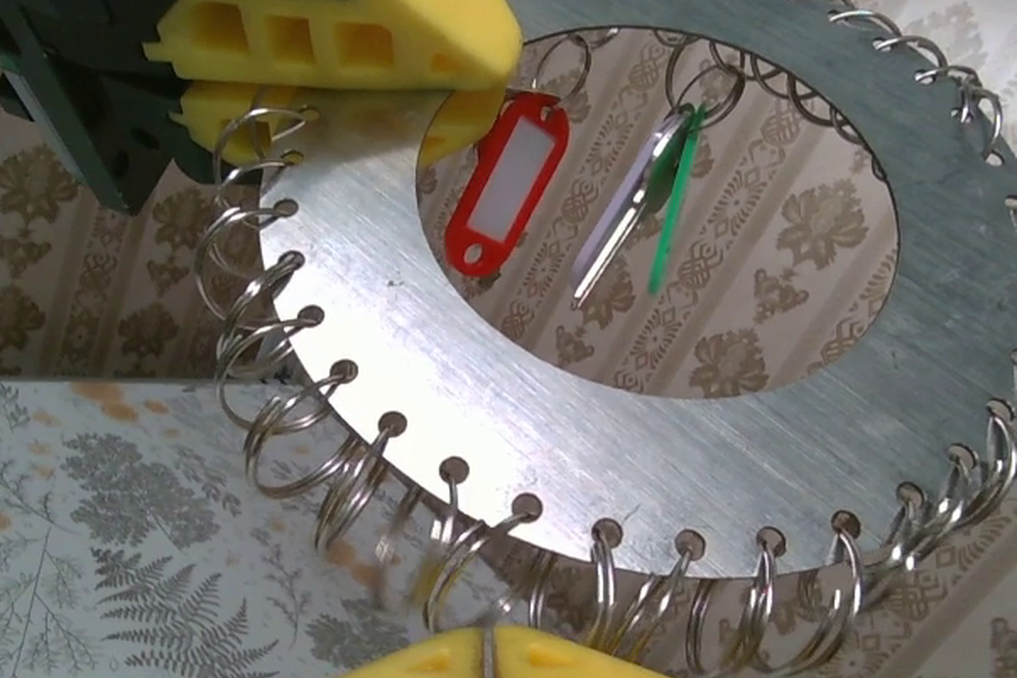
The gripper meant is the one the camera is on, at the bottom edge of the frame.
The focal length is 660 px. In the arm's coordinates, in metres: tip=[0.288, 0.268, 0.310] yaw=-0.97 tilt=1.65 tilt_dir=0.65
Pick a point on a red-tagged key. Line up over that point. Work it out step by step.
Red-tagged key: pixel (519, 156)
Going straight down, the gripper lands at: (489, 656)
Gap right in the image ≈ -0.022 m, after correcting for the viewing angle (in raw pixels, the point is right of the landing spot)
Gap up in the image ≈ 0.088 m
Image right, in the arm's axes = (cos(yaw), sin(yaw)) = (cos(-0.97), sin(-0.97)) = (0.565, -0.825)
Image up, in the arm's axes = (-sin(yaw), cos(yaw)) = (0.825, 0.565)
Move = gap right * image right + gap up * image up = -0.022 * (0.565, -0.825) + 0.088 * (0.825, 0.565) = (0.060, 0.068) m
Target = tip + move = (0.288, 0.268) + (0.060, 0.068) = (0.348, 0.336) m
Length of the move = sqrt(0.060^2 + 0.068^2) = 0.091 m
Lined up already (within 0.02 m)? 0.091 >= 0.02, so no
